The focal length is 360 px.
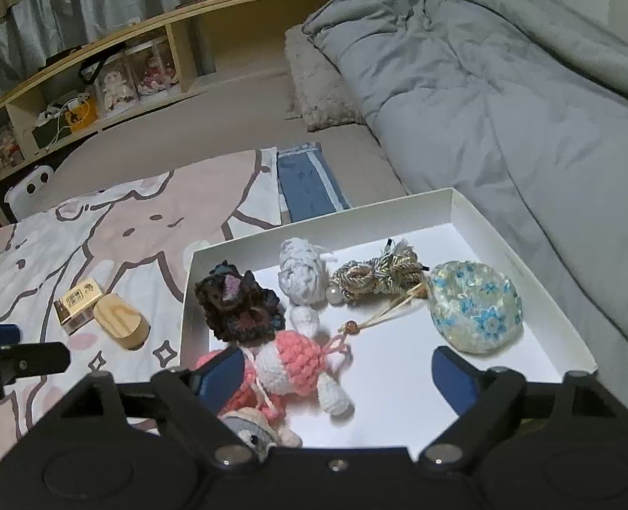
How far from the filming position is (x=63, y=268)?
49.4 centimetres

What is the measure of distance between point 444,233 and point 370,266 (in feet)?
0.435

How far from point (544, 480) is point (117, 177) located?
0.856m

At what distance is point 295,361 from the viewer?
0.262m

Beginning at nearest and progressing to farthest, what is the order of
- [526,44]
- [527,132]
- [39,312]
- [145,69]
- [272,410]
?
[272,410]
[527,132]
[39,312]
[526,44]
[145,69]

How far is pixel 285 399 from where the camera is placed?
285mm

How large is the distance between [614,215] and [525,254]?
10.3 centimetres

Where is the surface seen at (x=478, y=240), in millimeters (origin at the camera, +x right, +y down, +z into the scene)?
(180, -17, 365)

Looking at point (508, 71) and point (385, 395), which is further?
point (508, 71)

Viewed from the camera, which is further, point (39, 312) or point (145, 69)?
point (145, 69)

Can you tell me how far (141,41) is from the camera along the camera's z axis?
94.0 cm

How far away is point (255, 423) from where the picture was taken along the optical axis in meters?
0.234

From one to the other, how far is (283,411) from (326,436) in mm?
40

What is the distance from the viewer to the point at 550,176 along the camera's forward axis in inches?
11.41

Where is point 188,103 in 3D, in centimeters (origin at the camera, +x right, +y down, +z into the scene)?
(-39.5, -46.5, 98.9)

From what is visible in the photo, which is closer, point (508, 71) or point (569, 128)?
point (569, 128)

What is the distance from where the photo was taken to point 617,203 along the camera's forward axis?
219 millimetres

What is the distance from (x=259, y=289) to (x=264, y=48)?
1.182m

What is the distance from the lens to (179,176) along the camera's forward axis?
2.024 ft

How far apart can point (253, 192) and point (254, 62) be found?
947 millimetres

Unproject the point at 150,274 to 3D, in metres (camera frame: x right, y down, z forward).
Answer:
(-0.221, 0.025, 0.445)

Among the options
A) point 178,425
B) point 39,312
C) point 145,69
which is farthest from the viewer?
point 145,69

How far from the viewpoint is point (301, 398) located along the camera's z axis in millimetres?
284
